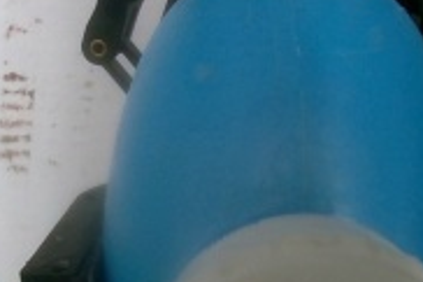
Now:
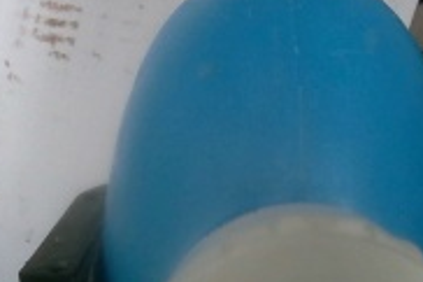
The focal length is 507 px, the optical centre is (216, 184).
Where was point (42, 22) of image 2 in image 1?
out of view
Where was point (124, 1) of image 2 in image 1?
[70, 108]
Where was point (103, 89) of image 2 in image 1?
[64, 193]
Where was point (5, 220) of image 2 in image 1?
out of view
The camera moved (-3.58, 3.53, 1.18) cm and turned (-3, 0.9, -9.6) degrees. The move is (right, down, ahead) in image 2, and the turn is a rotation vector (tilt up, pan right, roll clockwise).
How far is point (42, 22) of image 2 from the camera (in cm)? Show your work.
Match in image 1: out of view, so can't triangulate
Estimated depth ~ 35.5 cm
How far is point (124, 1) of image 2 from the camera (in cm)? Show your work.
Match in image 1: (70, 108)
Lens distortion: small
With the camera's turn undone = (70, 108) rotated by (3, -0.9, 9.6) degrees = (77, 56)
Disparity in y = 56 - 1 = 55 px
Pixels from centre = 56 - 184 = -128 px
Depth = (focal length * move down - pixels from centre * move ahead) / disparity = (507 * 3.53 - (-128) * 1.18) / 55 = (1789.71 - (-151.04)) / 55 = 1940.75 / 55 = 35.3 cm
